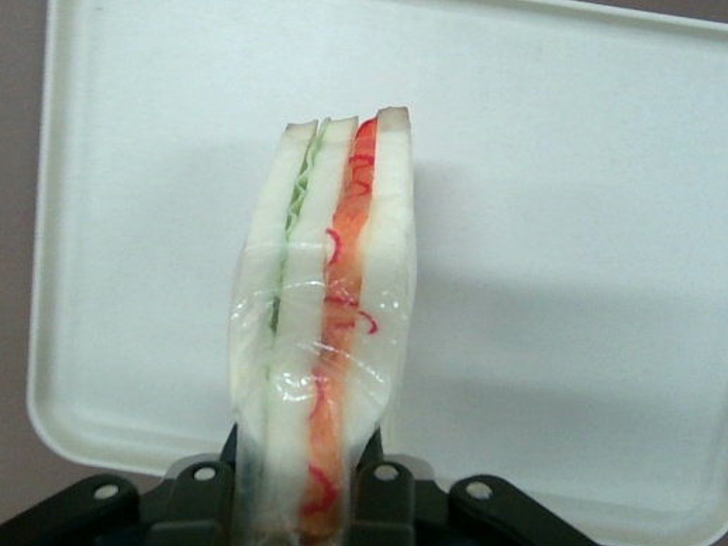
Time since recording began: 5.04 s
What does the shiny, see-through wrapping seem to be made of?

It seems to be made of clear plastic film.

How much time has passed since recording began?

5.04 s

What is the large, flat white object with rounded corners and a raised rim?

It is a white tray.

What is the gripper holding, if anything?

A wrapped sandwich.

How much distance lies between pixel (47, 141) and the sandwich at (321, 375), point to point? Report lengths in cm. No need to be exact.

About 22 centimetres, straight-line.

